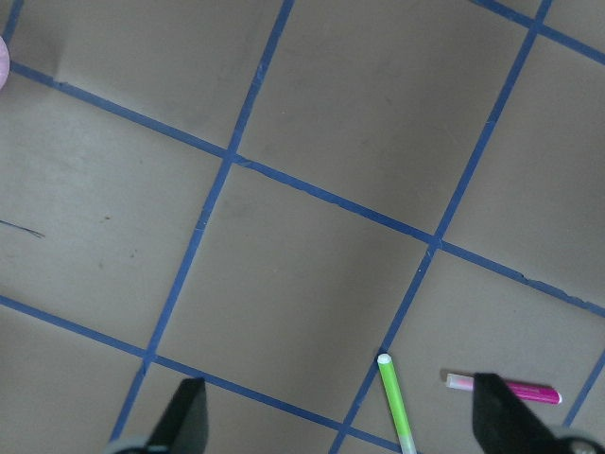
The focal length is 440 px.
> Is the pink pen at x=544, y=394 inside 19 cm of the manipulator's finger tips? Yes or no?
No
